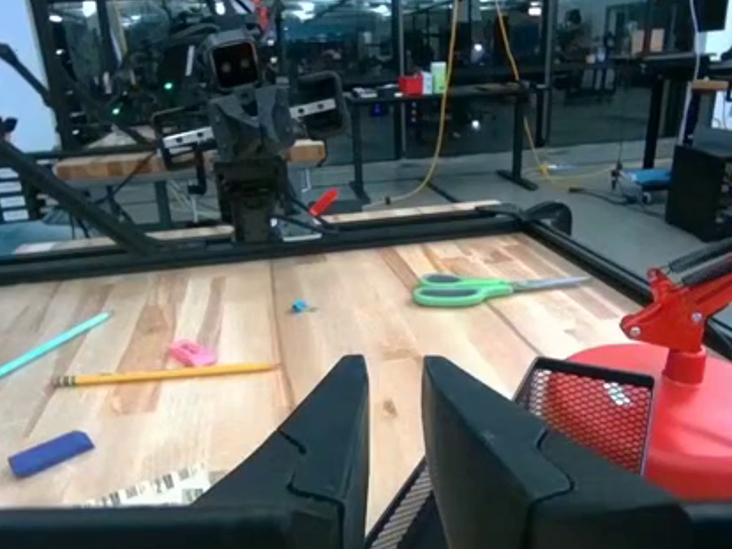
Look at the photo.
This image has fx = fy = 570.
Measured from the camera, is pixel 76,369 farther than pixel 500,37? Write 1 for yes and 0 for no.
0
Which sits closer to the camera, pixel 106,161 or pixel 475,172, in this frame?
Pixel 106,161.
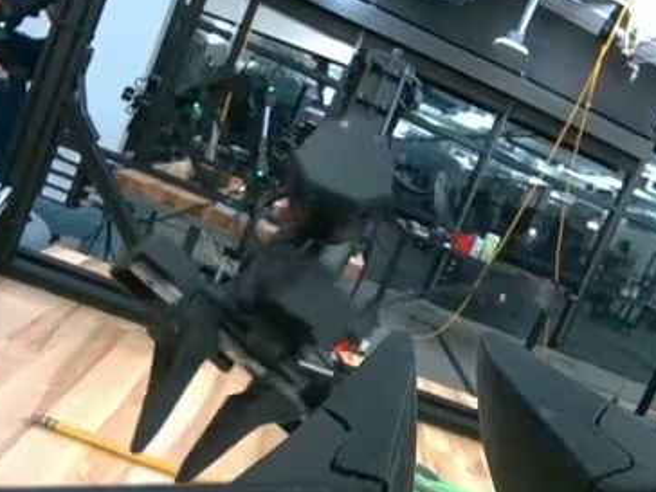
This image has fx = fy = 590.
Measured from the camera, is pixel 53,377 farther than pixel 574,289? Write 1 for yes and 0 for no.
0
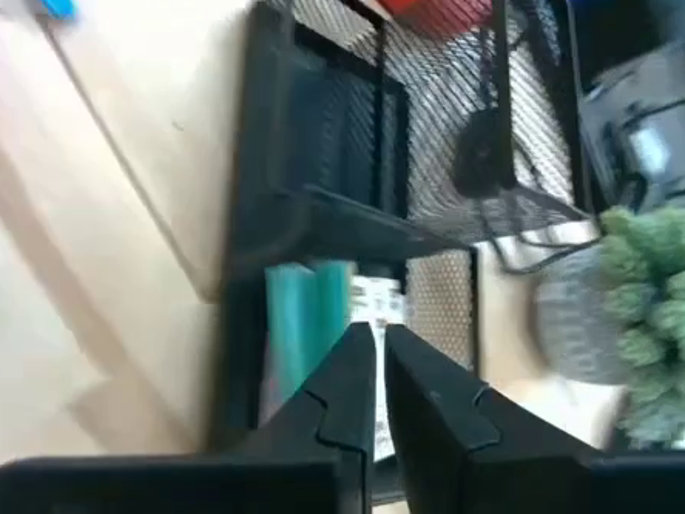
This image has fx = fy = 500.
Measured from the camera, is pixel 414,209 farther than pixel 153,169? Write 1 for yes and 0 for no.
1
